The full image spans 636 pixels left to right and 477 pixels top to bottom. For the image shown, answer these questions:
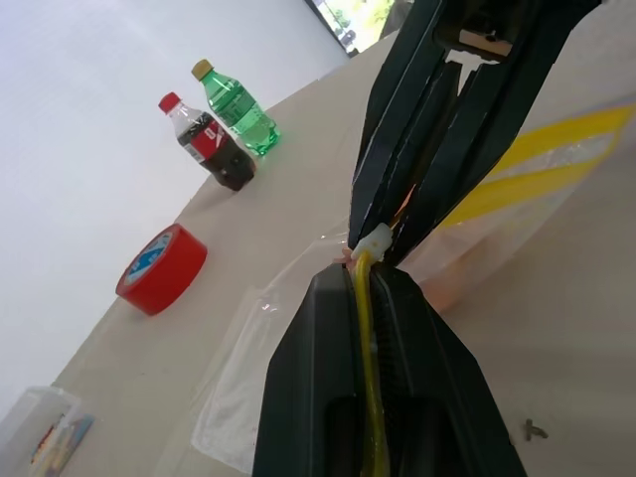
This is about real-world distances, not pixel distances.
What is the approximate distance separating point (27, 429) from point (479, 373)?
0.490 m

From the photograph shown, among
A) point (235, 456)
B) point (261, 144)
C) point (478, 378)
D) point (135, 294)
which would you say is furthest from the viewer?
point (261, 144)

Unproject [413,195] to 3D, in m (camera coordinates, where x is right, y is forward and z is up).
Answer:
(0.022, 0.090, 0.011)

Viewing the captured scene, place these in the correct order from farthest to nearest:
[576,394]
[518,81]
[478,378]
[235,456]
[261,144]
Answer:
[261,144] → [235,456] → [576,394] → [518,81] → [478,378]

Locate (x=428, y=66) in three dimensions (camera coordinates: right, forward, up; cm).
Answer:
(2.6, 9.0, 4.1)

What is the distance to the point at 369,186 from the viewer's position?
91 mm

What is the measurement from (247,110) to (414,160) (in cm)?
51.0

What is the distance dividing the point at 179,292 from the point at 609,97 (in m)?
0.417

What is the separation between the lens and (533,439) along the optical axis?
5.24 inches

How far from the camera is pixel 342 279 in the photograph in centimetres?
8.1

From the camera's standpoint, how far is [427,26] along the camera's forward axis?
0.292ft

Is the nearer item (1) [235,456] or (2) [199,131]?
(1) [235,456]

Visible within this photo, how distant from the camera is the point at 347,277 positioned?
0.083 m

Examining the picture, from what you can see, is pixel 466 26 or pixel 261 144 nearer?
pixel 466 26

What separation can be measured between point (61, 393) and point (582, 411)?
419 millimetres

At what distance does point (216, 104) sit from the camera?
0.545 metres

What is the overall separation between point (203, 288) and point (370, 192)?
35.5cm

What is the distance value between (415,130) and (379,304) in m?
0.041

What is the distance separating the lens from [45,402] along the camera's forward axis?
0.402 meters

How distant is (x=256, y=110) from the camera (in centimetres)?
56.7

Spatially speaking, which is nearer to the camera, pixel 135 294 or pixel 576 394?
pixel 576 394

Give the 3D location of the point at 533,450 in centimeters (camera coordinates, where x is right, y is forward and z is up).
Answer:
(7.3, 13.1, -7.1)

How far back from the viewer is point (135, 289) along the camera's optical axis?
1.418 feet
